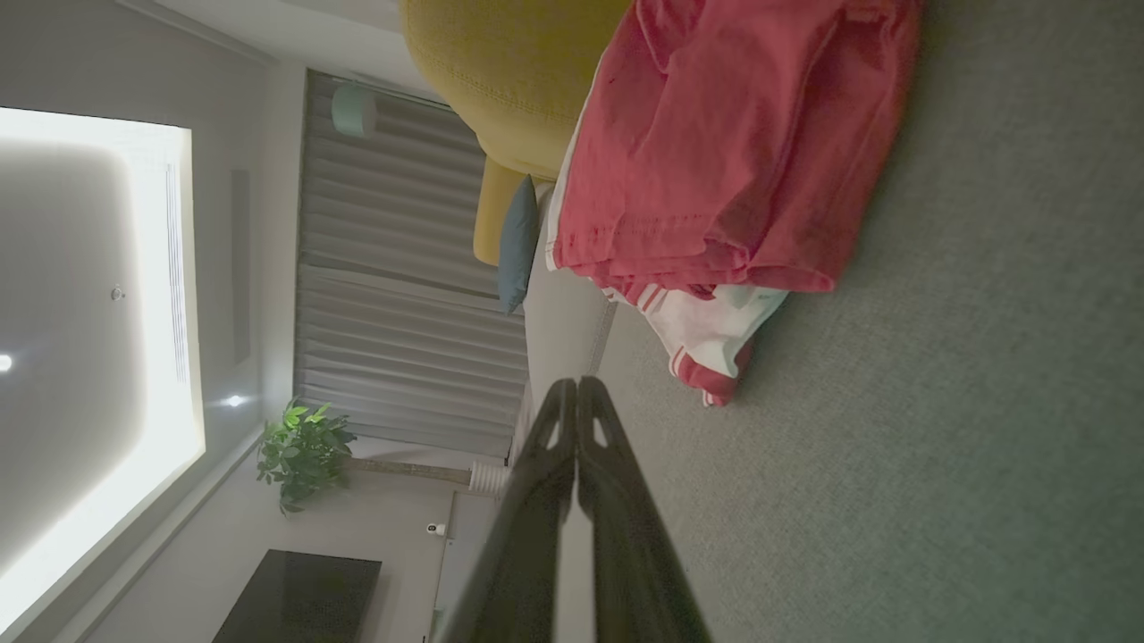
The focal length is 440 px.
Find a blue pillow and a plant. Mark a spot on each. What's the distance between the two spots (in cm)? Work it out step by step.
Blue pillow: pixel (522, 220), depth: about 173.9 cm
Plant: pixel (304, 452), depth: about 325.7 cm
Difference in the image plane: about 219.7 cm
Depth difference = 325.7 - 173.9 = 151.8 cm
Straight-line distance = sqrt(difference in the image plane^2 + depth difference^2) = sqrt(219.7^2 + 151.8^2) = 267.0 cm
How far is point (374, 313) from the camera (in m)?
3.831
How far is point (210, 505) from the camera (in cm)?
304.3
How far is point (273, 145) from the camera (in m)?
3.240
